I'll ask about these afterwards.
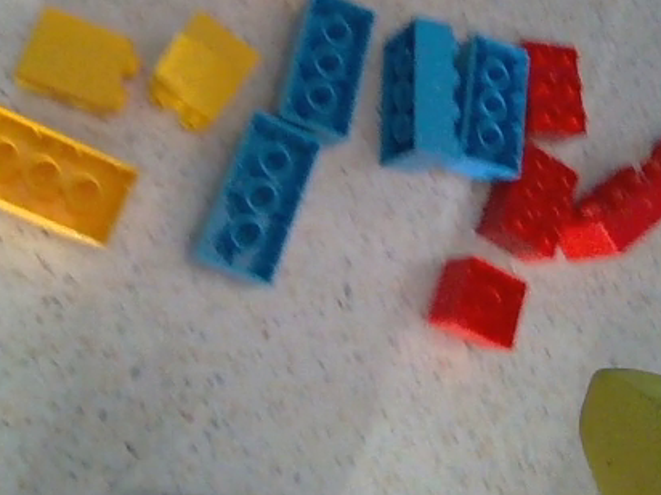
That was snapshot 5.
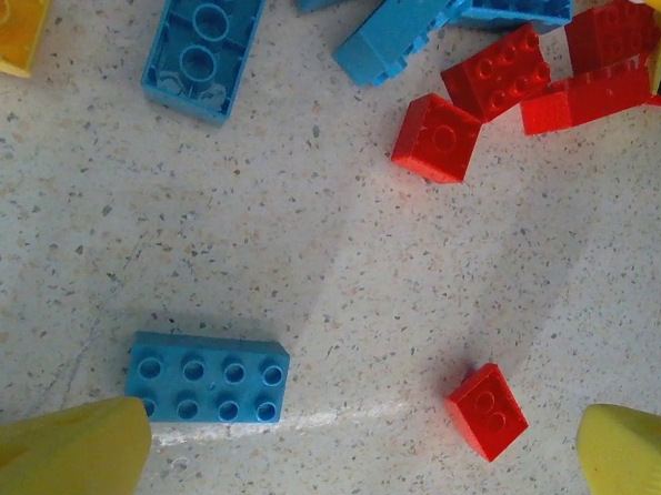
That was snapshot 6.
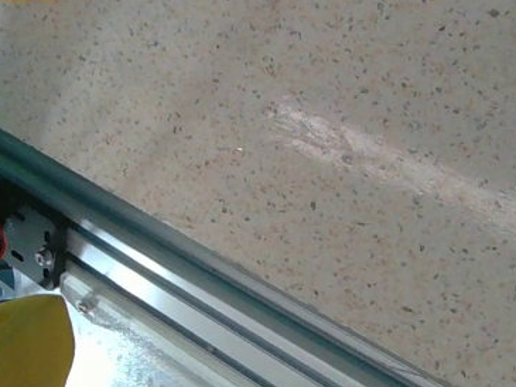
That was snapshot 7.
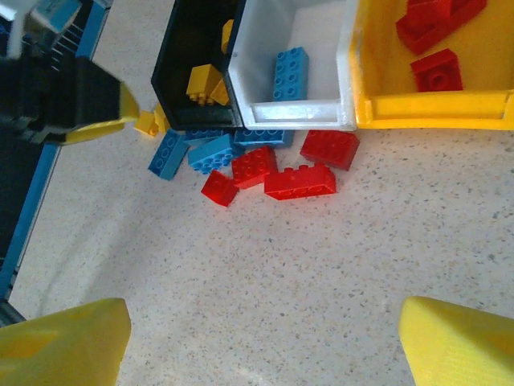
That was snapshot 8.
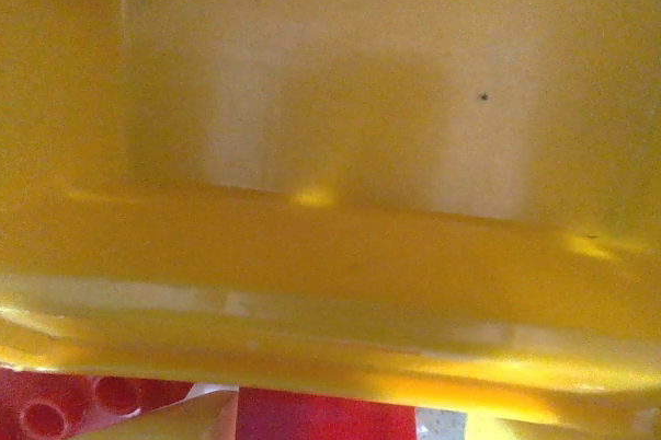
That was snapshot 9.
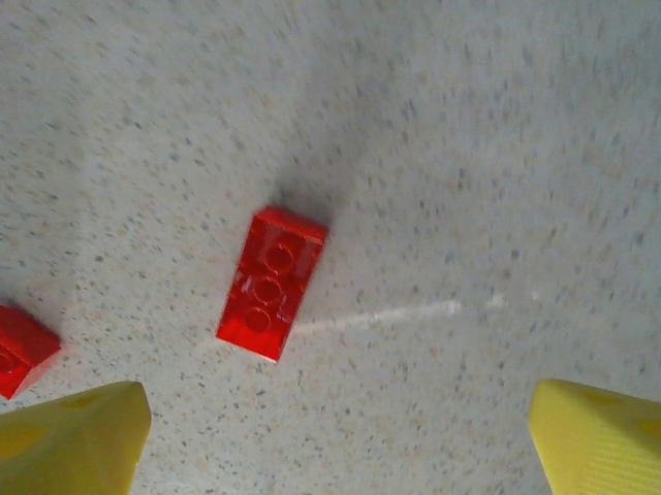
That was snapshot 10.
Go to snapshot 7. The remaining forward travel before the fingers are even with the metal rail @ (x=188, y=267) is 22 centimetres.
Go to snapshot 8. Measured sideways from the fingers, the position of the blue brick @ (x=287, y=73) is 3 centimetres to the right.
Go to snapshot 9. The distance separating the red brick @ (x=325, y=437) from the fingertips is 1 centimetre.
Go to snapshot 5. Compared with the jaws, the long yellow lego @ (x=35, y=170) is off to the left.
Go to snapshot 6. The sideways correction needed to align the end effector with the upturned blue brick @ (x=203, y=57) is 6 centimetres to the left.
